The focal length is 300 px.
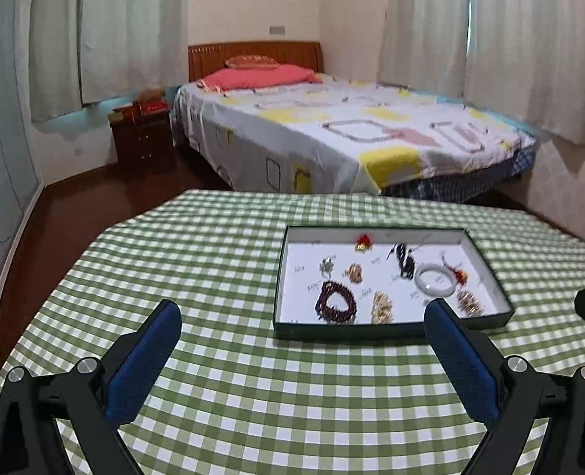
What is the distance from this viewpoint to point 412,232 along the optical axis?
0.491 metres

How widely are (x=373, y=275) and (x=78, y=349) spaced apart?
45.2 centimetres

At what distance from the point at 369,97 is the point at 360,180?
1130mm

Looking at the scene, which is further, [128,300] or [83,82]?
[83,82]

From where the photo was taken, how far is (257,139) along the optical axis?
1056 millimetres

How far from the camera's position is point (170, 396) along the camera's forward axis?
0.279m

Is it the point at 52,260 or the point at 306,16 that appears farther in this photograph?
the point at 306,16

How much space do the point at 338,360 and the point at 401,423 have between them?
10.8 cm

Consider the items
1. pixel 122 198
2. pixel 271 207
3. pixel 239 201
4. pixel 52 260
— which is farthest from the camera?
pixel 122 198

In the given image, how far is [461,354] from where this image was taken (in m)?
0.079

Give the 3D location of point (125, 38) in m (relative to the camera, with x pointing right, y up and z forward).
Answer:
(-1.306, 1.490, 1.600)

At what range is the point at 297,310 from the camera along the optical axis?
38.8cm

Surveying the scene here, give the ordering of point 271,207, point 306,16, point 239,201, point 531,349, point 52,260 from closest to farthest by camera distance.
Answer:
1. point 531,349
2. point 271,207
3. point 239,201
4. point 52,260
5. point 306,16

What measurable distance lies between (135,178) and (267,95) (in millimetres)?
1177

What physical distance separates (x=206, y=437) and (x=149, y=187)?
1.935 meters

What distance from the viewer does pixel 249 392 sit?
29.0cm

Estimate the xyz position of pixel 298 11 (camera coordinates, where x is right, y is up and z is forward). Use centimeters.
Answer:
(3.5, 222.0, 228.8)

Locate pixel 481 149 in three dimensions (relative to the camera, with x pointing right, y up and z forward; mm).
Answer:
(792, 361, 1016)

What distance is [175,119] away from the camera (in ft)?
7.168

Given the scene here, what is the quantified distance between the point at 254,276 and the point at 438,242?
0.332m

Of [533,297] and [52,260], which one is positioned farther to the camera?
[52,260]

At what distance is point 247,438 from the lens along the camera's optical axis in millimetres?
245

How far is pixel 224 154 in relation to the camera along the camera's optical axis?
1.413 m
